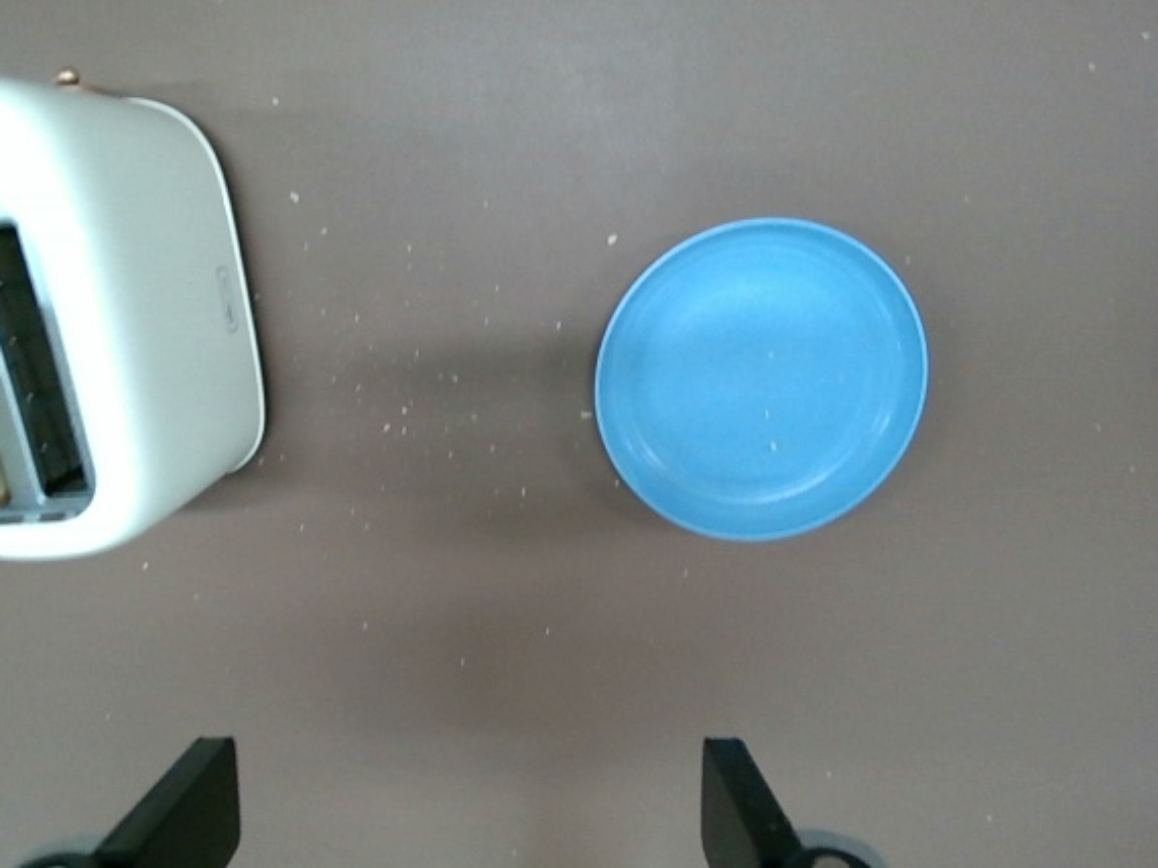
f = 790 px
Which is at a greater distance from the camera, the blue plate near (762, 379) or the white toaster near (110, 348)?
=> Between the blue plate near (762, 379) and the white toaster near (110, 348), the more distant from the lens is the blue plate.
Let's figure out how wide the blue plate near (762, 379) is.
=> To fit around the blue plate near (762, 379), the fingers should spread 7.9 inches.
